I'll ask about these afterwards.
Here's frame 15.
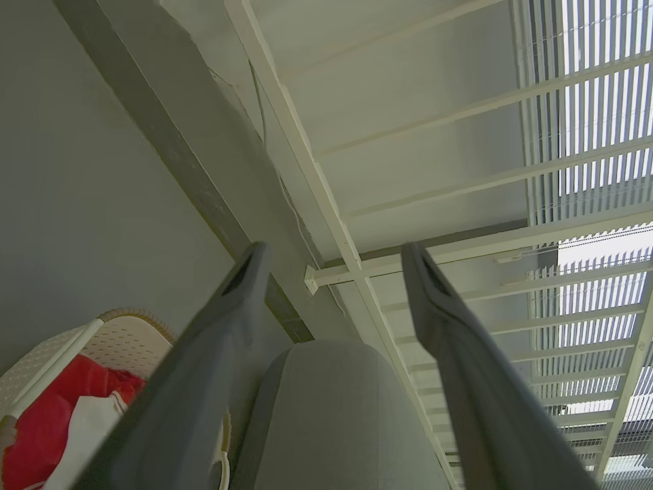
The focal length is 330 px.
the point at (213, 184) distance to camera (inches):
27
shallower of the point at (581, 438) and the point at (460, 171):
point at (460, 171)
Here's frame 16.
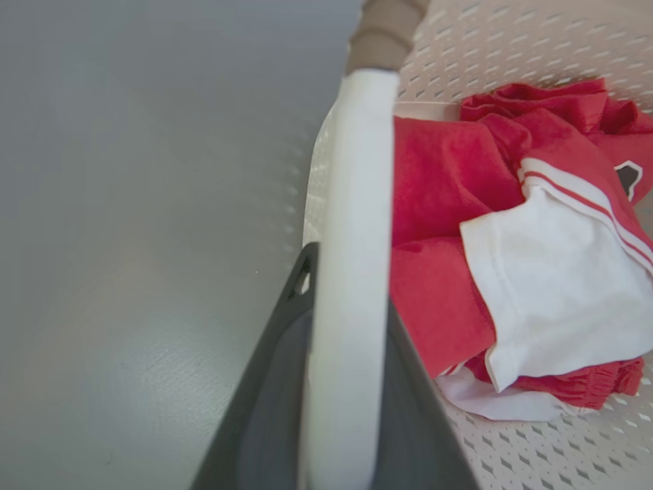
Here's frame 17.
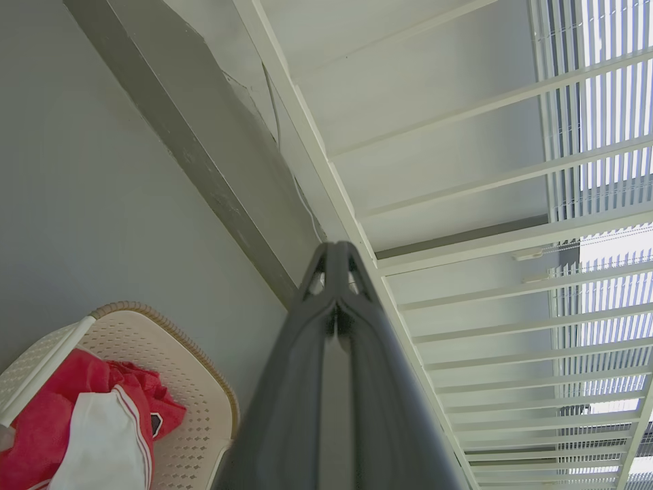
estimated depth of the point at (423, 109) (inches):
36
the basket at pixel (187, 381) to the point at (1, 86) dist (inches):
18
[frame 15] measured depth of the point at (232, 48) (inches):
31
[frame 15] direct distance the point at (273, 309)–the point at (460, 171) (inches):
28
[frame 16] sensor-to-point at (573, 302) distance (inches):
6
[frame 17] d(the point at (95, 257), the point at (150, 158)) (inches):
9
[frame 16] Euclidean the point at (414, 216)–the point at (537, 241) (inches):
2
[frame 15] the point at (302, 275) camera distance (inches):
40
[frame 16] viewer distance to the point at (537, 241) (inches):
6
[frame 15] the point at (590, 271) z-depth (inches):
38
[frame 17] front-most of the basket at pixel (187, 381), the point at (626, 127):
basket at pixel (187, 381)
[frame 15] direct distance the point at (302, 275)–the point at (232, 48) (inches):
25
